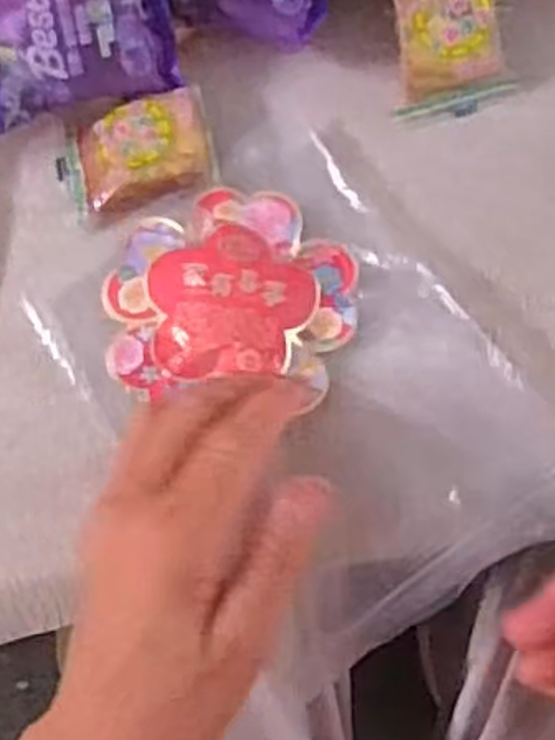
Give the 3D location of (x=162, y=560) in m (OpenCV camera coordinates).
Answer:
(-0.035, 0.058, 0.298)

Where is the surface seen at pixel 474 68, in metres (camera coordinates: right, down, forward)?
(0.078, -0.119, 0.433)

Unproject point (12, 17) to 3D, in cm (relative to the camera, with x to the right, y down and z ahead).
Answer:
(-10.4, -13.5, 40.7)

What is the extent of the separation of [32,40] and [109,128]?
44 millimetres

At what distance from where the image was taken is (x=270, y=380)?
35.2cm

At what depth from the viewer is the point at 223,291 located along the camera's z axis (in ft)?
1.313

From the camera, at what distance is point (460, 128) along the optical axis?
0.444m

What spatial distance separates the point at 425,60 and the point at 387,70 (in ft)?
0.083

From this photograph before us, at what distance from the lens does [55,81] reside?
16.32 inches

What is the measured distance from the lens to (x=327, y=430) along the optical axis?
399 mm

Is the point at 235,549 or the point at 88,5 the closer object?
the point at 235,549

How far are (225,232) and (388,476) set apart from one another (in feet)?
0.383

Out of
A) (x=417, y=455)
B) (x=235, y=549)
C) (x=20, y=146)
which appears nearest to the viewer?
(x=235, y=549)

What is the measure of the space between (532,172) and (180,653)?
0.838 feet

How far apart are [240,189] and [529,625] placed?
204mm

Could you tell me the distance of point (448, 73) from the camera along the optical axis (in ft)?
1.419

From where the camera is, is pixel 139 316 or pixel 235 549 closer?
pixel 235 549

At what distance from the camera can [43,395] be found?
1.302 feet

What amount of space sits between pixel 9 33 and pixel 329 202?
142 mm

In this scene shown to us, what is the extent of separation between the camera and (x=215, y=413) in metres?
0.335

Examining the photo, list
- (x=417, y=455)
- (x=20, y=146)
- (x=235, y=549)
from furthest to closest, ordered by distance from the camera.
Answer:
(x=20, y=146) → (x=417, y=455) → (x=235, y=549)

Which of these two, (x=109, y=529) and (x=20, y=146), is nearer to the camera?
(x=109, y=529)

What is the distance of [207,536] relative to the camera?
11.93 inches
